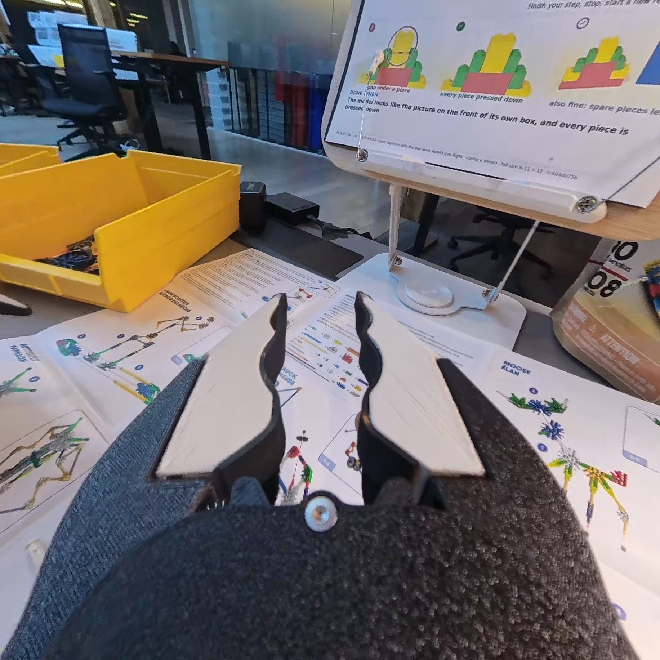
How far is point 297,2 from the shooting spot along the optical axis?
3.51 meters

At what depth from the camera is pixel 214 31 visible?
435.0cm

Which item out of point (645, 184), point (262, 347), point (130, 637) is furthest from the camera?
point (645, 184)

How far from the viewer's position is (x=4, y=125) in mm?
3739

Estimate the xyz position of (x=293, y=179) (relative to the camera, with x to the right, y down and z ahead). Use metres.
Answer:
(-0.412, -1.700, 3.243)

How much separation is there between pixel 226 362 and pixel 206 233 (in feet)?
1.29

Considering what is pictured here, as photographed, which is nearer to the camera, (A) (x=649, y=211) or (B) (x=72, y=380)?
(A) (x=649, y=211)

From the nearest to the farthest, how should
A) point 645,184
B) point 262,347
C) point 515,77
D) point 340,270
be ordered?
point 262,347, point 645,184, point 515,77, point 340,270

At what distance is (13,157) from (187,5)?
21.211 ft

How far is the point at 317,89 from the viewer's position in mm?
4042

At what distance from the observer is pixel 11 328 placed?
0.29 meters

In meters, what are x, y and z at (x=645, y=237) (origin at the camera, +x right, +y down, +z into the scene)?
(0.226, -0.067, 0.212)

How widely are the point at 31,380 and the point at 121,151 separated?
404.2cm

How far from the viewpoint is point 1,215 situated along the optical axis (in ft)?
1.11

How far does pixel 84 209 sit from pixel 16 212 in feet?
0.28

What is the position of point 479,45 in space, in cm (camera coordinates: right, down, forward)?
(12.2, -23.2, 23.6)

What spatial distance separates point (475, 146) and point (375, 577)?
0.30 meters

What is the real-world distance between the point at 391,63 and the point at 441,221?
2.59 m

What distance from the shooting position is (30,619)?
1.69 inches

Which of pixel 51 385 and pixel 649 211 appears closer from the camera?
pixel 649 211

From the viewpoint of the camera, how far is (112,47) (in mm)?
2816

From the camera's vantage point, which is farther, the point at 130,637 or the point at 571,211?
the point at 571,211

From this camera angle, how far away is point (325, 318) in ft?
1.12
